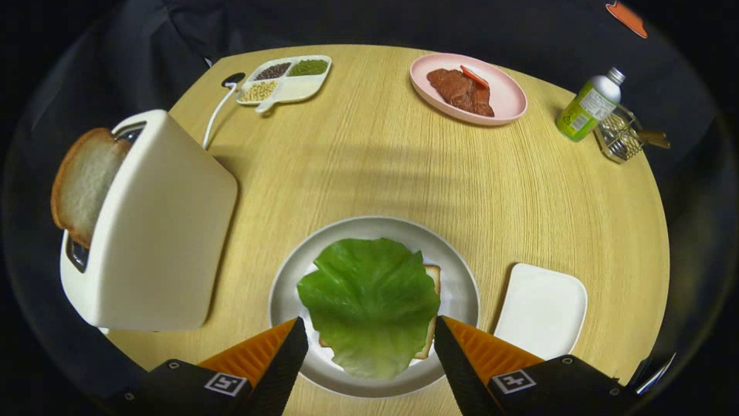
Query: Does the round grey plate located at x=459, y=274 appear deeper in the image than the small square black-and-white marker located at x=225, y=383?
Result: Yes.
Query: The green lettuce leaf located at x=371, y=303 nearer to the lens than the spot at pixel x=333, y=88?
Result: Yes.
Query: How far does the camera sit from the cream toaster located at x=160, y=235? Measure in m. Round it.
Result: In this image, the depth of the cream toaster located at x=160, y=235 is roughly 0.15 metres.
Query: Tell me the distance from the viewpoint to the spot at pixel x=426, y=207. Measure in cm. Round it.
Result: The camera sees the spot at pixel x=426, y=207 at a depth of 29 centimetres.
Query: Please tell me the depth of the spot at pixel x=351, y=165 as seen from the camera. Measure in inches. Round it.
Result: The distance between the lens and the spot at pixel x=351, y=165 is 12 inches.
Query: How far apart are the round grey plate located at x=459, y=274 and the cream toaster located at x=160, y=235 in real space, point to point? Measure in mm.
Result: Between the round grey plate located at x=459, y=274 and the cream toaster located at x=160, y=235, the distance is 278 millimetres.
